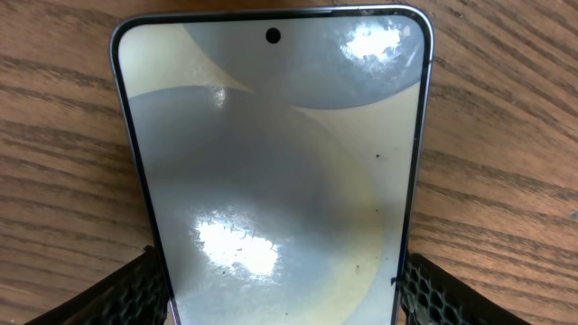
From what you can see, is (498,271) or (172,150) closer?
(172,150)

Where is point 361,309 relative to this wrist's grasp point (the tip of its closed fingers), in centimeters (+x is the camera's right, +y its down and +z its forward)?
(2.5, 1.5, 0.1)

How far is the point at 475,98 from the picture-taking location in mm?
84

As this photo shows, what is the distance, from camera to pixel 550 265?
10.8 centimetres

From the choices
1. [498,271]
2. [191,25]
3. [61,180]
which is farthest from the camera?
[498,271]

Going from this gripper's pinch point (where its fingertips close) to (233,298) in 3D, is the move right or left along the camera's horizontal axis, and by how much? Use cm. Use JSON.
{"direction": "left", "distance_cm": 1.7}

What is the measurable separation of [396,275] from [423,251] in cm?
1.7

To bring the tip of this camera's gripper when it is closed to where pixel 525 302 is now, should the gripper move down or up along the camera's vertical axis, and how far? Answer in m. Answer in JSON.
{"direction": "down", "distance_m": 0.021}

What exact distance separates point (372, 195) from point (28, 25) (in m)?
0.10

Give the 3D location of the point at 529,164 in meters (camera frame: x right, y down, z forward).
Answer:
(0.076, 0.001, 0.092)

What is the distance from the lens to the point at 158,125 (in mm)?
72

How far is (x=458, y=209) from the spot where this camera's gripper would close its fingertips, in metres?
0.06

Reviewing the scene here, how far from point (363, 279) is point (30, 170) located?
10.5 centimetres

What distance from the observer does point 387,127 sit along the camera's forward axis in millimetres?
74

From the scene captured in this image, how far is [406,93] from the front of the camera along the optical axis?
0.231 feet

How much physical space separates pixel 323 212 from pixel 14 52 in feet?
0.29

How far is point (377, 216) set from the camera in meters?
0.08

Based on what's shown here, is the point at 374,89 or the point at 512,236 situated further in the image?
the point at 512,236

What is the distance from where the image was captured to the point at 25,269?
3.81 inches

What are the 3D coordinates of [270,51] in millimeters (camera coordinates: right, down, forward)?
(-4, -25, 67)

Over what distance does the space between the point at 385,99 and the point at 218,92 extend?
0.04 metres

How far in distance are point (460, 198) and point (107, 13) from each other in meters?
0.11

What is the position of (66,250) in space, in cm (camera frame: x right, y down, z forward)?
(-7.3, 2.9, 9.5)

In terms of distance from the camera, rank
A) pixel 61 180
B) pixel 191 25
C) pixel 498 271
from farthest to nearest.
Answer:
pixel 498 271, pixel 61 180, pixel 191 25

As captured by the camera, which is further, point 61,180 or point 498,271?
point 498,271

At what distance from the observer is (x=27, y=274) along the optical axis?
0.10 metres

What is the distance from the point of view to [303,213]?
82mm
